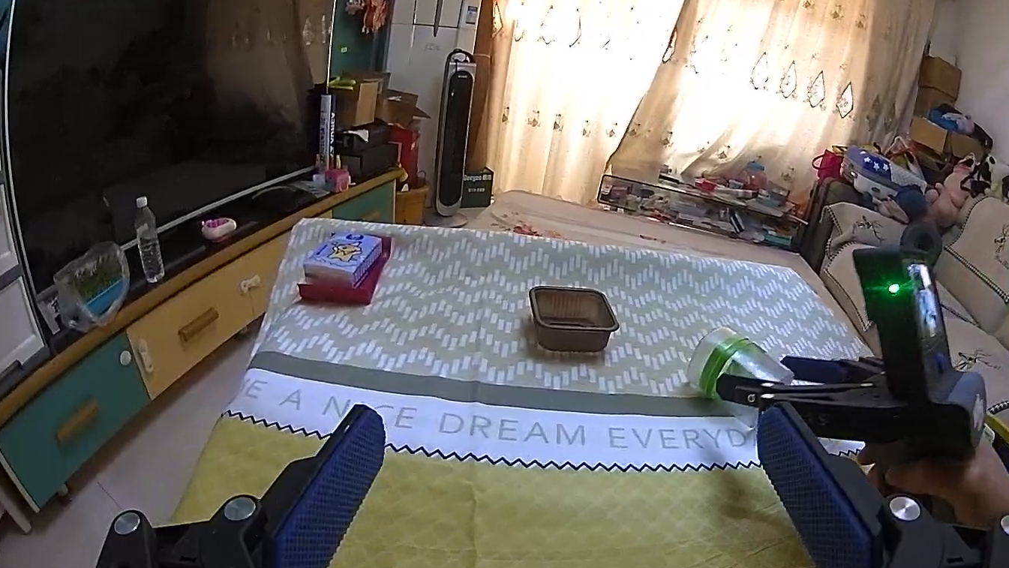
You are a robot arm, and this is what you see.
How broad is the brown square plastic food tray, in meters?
0.071 m
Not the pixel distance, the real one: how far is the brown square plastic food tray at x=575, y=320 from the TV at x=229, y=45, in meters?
1.635 m
